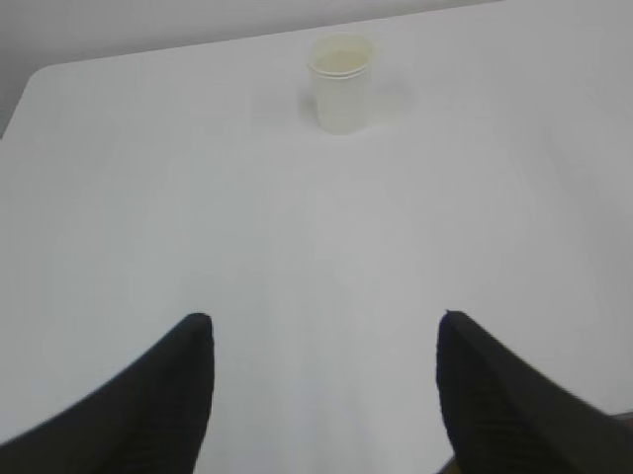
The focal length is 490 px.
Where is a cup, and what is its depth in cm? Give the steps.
Location: (339, 61)
Edge pixels: (334, 133), (343, 33)
Apparent size = √((343 - 334)² + (133 - 33)²) = 100 px
Physical size ≈ 10.4 cm
Depth = focal length × physical size / apparent size = 490 × 10.4 / 100 = 51.0 cm
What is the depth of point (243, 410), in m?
0.34
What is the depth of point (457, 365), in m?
0.10
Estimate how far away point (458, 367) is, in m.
0.10
